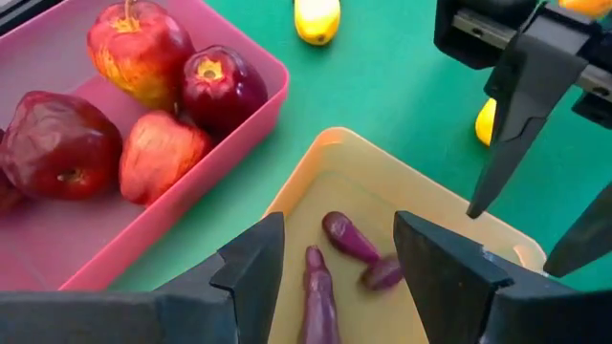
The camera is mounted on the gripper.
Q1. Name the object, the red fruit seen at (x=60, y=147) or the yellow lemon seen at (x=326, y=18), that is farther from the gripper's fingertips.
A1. yellow lemon

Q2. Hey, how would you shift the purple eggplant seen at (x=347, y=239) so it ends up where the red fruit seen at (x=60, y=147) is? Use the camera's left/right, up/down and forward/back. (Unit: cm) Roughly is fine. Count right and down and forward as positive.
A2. [-20, -7, -5]

